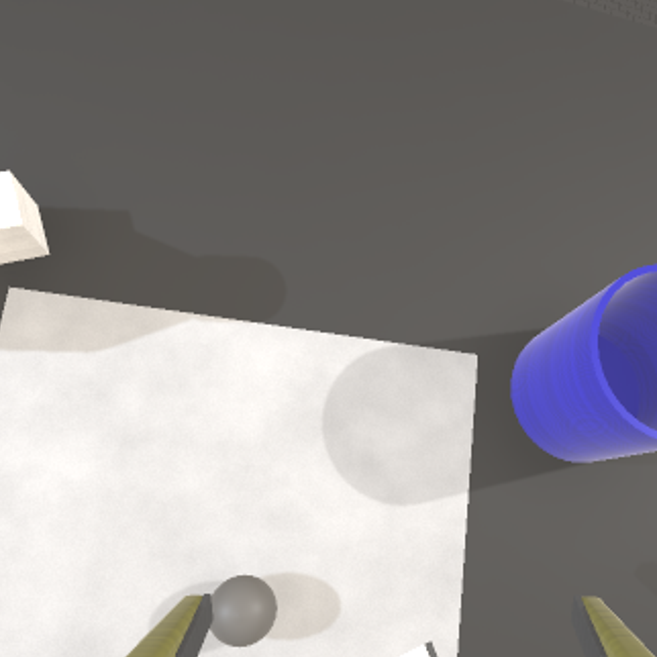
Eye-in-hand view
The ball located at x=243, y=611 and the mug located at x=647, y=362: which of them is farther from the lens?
It's the mug.

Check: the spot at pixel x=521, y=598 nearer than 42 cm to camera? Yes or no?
Yes

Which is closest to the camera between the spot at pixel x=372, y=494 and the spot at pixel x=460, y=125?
I'd say the spot at pixel x=372, y=494.

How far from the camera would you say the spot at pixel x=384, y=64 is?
Depth: 34.8 cm.

